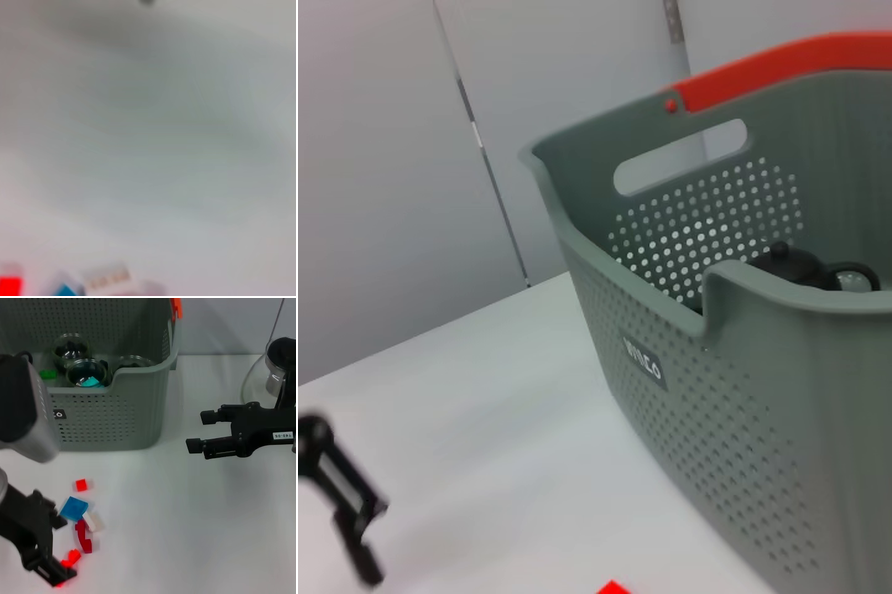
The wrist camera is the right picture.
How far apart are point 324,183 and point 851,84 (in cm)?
52.3

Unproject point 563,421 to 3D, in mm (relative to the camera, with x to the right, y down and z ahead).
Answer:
(-23, 92, 551)

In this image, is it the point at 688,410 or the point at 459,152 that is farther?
the point at 459,152

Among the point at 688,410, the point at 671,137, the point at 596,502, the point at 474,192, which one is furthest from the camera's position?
the point at 474,192

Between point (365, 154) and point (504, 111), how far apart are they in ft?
0.49

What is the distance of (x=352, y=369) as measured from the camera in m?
0.72

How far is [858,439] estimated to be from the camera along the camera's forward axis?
24.7 cm

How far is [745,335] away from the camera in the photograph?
10.64 inches

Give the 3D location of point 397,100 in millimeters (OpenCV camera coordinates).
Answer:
(-202, -201, 774)

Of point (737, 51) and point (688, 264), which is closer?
point (688, 264)

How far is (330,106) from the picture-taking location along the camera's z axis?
29.88 inches

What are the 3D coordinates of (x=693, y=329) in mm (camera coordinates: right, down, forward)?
(40, 13, 302)

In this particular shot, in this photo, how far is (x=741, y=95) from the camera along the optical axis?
566mm

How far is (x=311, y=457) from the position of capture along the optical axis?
35.9 cm

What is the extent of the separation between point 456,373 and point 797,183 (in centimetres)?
33.0

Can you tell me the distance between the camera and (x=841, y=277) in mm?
535

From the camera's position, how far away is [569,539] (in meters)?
0.44

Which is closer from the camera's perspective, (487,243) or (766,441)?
(766,441)

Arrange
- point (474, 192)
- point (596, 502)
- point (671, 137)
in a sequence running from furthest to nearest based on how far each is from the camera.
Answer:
1. point (474, 192)
2. point (671, 137)
3. point (596, 502)

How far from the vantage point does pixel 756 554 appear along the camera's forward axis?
362 millimetres

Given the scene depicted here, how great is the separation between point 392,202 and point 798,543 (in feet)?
2.02

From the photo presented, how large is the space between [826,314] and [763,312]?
0.095 ft

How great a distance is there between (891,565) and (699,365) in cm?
10.5
